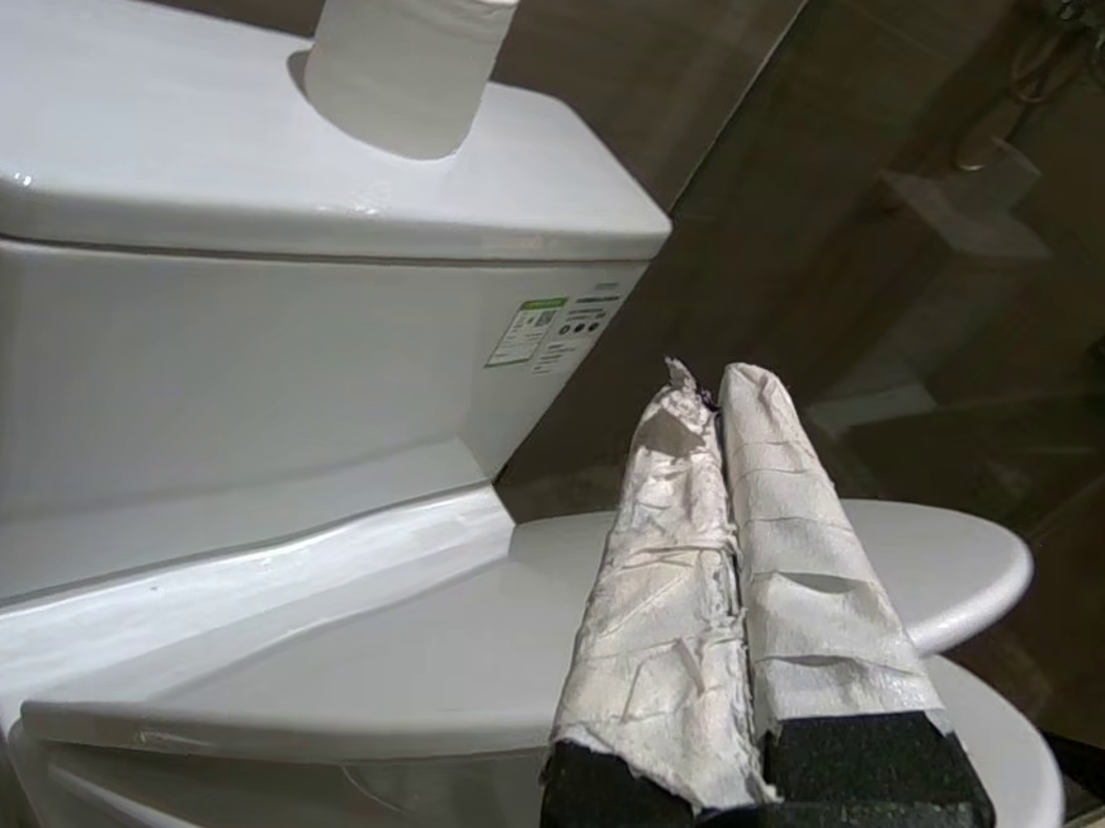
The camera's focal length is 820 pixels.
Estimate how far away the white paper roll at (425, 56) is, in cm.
45.6
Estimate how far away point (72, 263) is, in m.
0.347
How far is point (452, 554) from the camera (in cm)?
69.0
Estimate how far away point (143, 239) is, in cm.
36.1
